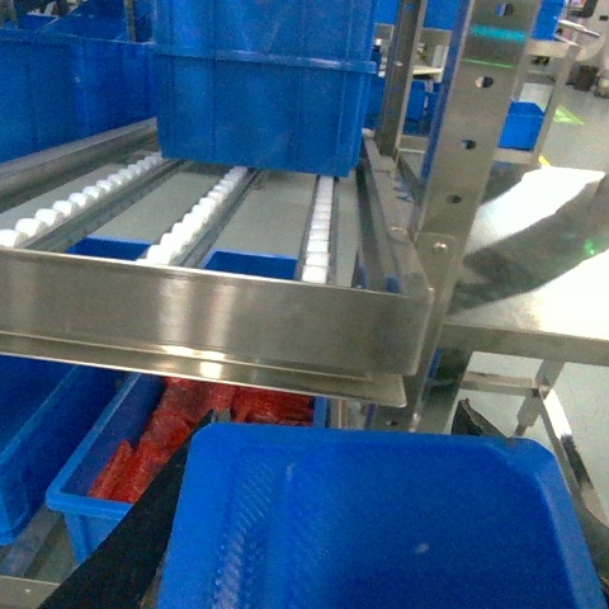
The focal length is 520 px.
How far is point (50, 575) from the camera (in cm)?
71.5
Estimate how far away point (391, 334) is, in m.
0.38
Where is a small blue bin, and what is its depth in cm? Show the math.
Pixel: (388, 533)
Opposite edges: (175, 516), (576, 516)
Span in pixels = 576 - 175 = 401 px
Real span ≈ 4.9 cm
Depth = focal length · real span / span in pixels = 520 · 4.9 / 401 = 6.4 cm
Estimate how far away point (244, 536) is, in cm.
6.2
